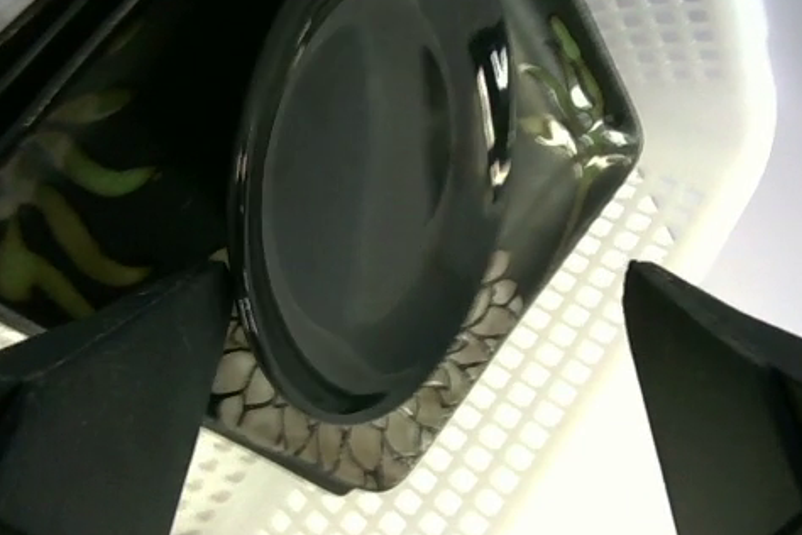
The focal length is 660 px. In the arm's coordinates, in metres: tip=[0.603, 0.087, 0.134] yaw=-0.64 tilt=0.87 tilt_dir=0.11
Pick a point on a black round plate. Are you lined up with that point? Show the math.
Black round plate: pixel (379, 158)
Where the gripper would land if lowered straight down: (316, 216)
Error right in the picture ≈ 0.025 m
Error up in the picture ≈ 0.011 m
Picture right, in the arm's axes = (cos(yaw), sin(yaw)) = (cos(-0.64), sin(-0.64)) = (0.802, -0.597)
Picture up, in the arm's axes = (-sin(yaw), cos(yaw)) = (0.597, 0.802)
Move = error right * picture right + error up * picture up = 0.025 * (0.802, -0.597) + 0.011 * (0.597, 0.802) = (0.027, -0.006) m
New position = tip + move = (0.603, 0.087) + (0.027, -0.006) = (0.630, 0.081) m
Distance to move = sqrt(0.027^2 + (-0.006)^2) = 0.028 m
Lined up (within 0.02 m)? 0.028 >= 0.02, so no
